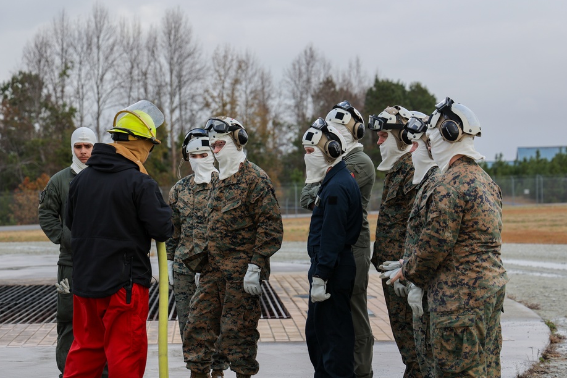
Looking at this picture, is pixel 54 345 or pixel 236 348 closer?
pixel 236 348

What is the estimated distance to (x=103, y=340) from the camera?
4170mm

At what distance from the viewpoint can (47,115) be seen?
44.9 metres

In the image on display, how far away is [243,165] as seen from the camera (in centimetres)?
557

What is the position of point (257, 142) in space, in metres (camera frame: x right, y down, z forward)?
(-1.67, -3.04, 42.73)

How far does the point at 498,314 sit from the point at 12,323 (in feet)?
20.8

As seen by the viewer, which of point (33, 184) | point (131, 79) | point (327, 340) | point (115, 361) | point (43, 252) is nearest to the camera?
point (115, 361)

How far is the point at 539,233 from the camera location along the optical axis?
2412 cm

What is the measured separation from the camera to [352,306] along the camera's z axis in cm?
535

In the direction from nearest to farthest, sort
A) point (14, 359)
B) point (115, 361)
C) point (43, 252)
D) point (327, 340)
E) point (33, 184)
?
point (115, 361)
point (327, 340)
point (14, 359)
point (43, 252)
point (33, 184)

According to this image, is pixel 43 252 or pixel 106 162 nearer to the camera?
pixel 106 162

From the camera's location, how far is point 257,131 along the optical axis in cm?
4570

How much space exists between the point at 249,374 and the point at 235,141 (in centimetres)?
194

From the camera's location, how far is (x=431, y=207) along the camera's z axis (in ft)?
12.7

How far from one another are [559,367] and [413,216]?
3.05 meters

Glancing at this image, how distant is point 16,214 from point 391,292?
34.3m

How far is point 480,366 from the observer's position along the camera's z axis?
3733 millimetres

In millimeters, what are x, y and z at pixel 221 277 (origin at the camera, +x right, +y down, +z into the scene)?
(-514, 729, 5408)

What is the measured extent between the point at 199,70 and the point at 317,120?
41.8m

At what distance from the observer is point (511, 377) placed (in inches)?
222

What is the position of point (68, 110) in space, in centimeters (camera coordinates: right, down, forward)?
(-1422, -522, 4324)

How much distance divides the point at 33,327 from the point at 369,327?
14.7 ft

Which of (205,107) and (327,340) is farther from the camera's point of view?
(205,107)
